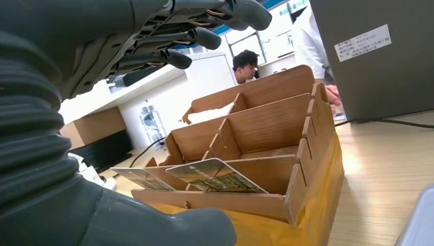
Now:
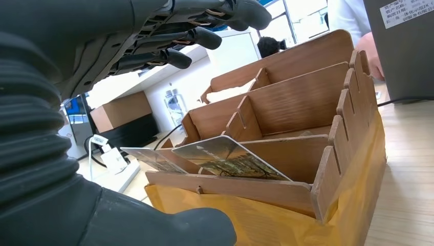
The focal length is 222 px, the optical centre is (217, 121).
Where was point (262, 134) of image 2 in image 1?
[240, 152]
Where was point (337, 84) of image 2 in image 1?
[303, 110]
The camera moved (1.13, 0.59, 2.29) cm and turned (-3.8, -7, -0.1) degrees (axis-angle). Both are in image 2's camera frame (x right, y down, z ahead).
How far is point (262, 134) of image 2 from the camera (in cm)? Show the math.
Same point in image 1: (240, 152)
Lens distortion: small
Corrected for the turn = (240, 152) rotated by (3.8, 7, 0.1) degrees = (268, 138)
Parallax in x = 268 − 262 = 6 px, too small to triangulate
Depth by eye ≈ 22.9 cm
